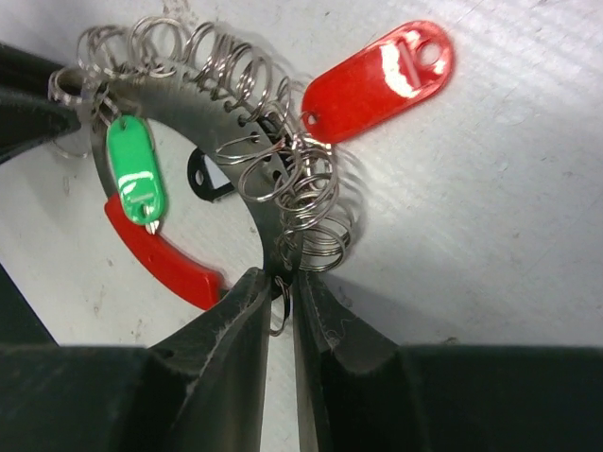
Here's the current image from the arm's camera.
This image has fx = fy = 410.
**Question:** Which lateral side of the red oval plastic tag, as seen in the photo, are the fingertips on?
**Answer:** left

**Question:** In this photo, is the green key on the left or the right side of the gripper?
**Answer:** left

**Question:** Relative to the green key, is the red oval plastic tag closer to or farther from the camera?
**Answer:** closer

